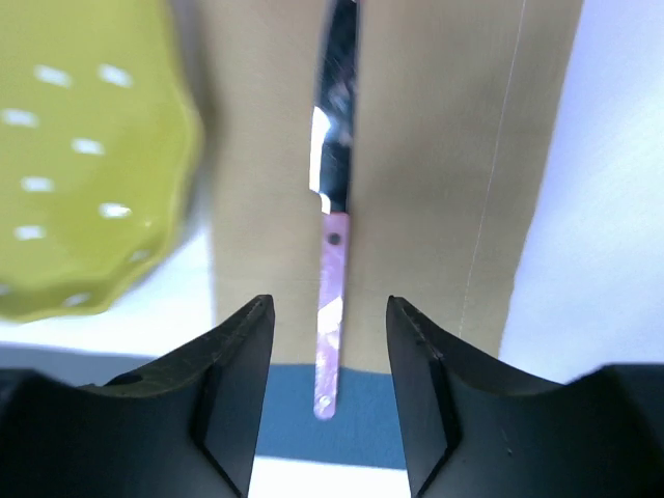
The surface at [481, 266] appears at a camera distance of 0.19 meters.
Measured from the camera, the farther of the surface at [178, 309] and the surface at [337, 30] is the surface at [178, 309].
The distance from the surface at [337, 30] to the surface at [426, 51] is 0.04 meters.
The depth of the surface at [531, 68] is 0.16 meters.
